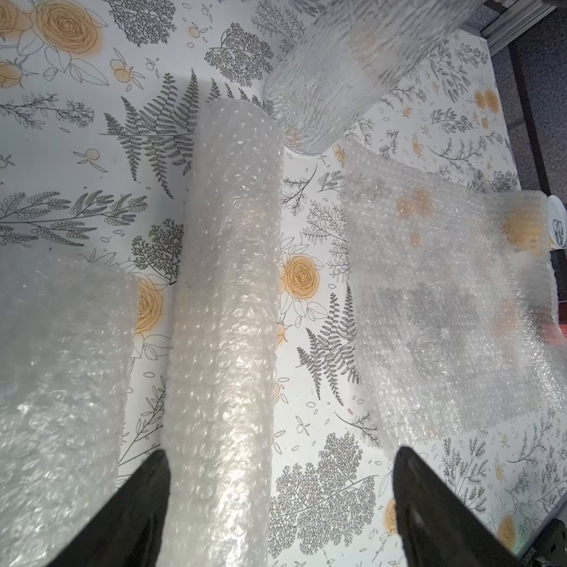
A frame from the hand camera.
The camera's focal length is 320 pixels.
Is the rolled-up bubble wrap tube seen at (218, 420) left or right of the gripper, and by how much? About 3.4 cm to the left.
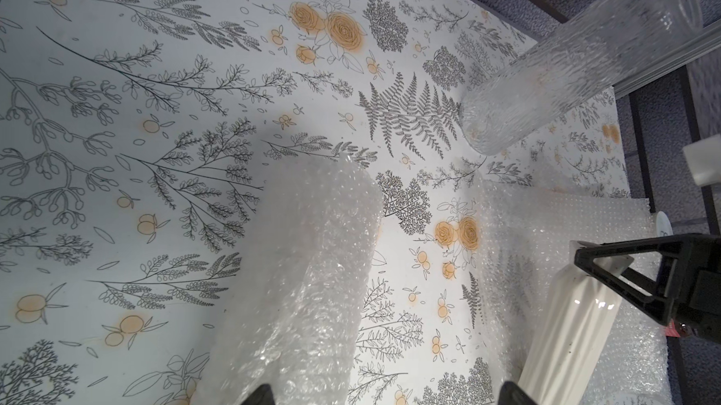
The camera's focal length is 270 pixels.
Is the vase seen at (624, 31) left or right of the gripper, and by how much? About 18.9 cm to the right.
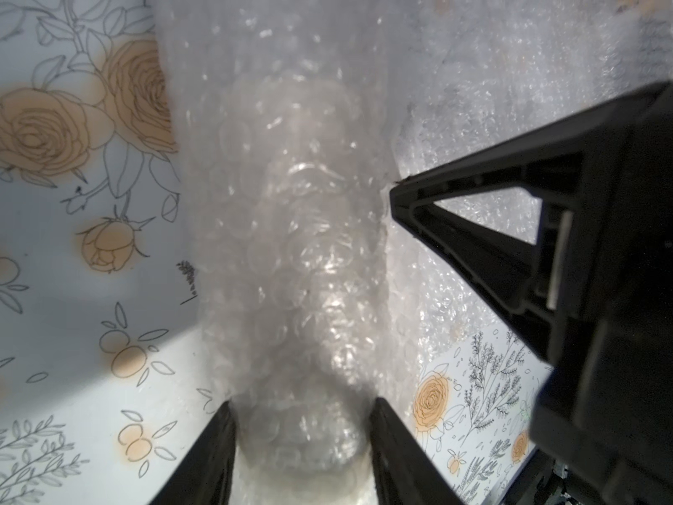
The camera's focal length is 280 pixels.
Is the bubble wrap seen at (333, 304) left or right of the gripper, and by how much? About 1.1 cm to the right.
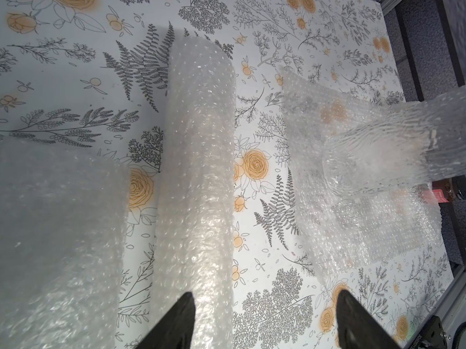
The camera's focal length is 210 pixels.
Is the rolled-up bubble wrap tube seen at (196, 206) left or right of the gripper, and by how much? About 5.7 cm to the left.
